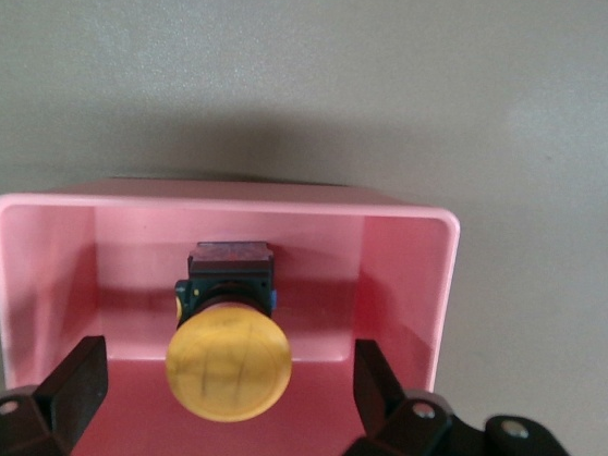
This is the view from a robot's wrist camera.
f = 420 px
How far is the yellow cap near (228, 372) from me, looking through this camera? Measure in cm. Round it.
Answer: 12
